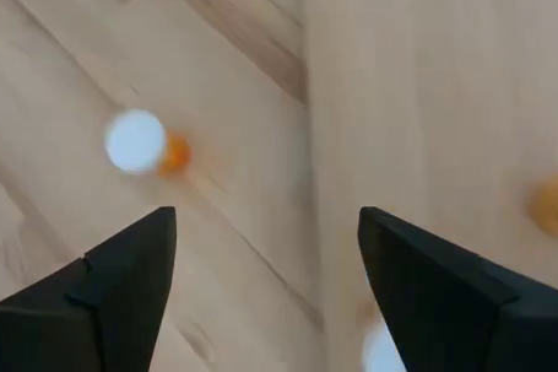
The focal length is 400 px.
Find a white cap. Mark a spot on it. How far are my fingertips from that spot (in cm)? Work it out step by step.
Where the fingertips would meet: at (272, 221), depth ≈ 10.9 cm
White cap: at (135, 138), depth ≈ 28.4 cm
Ahead = object depth − fingertip depth = 28.4 − 10.9 = 17.5 cm
Right of the fingertips ≈ -8.1 cm
Down from the fingertips ≈ -3.0 cm
Straight-line distance = √(ahead² + right² + down²) = √(17.5² + (-8.1)² + (-3.0)²) = 19.5 cm
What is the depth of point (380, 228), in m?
0.092
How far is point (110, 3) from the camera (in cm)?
39.1
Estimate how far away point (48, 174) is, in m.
0.374
